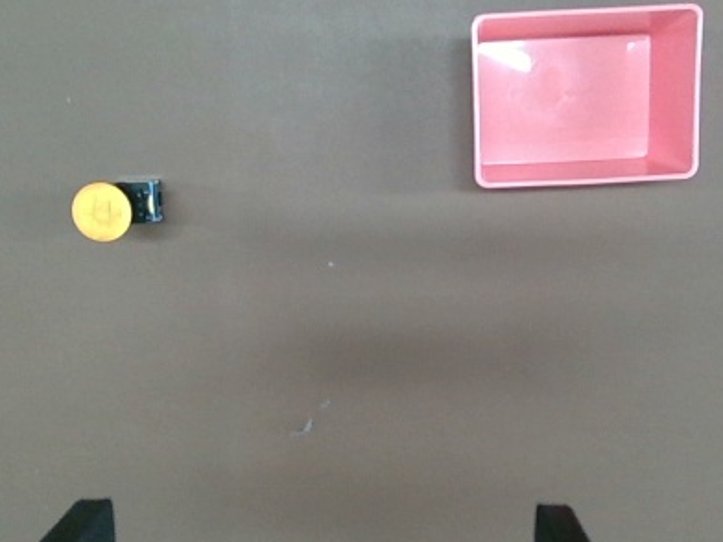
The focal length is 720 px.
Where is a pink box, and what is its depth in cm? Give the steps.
Position in the image: (585, 94)
Opposite edges: (475, 100), (698, 92)
Size in the image = sqrt((698 - 475)**2 + (100 - 92)**2) = 223 px
Real size ~ 14.9 cm
Distance = focal length * real size / size in the image = 720 * 14.9 / 223 = 48.1 cm
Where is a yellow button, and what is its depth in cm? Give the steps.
Position in the image: (102, 212)
Opposite edges: (72, 212), (131, 212)
Size in the image = 131 - 72 = 59 px
Real size ~ 3.9 cm
Distance = focal length * real size / size in the image = 720 * 3.9 / 59 = 47.6 cm
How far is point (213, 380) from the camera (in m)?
0.57
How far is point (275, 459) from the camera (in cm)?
58.1
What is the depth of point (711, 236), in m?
0.54
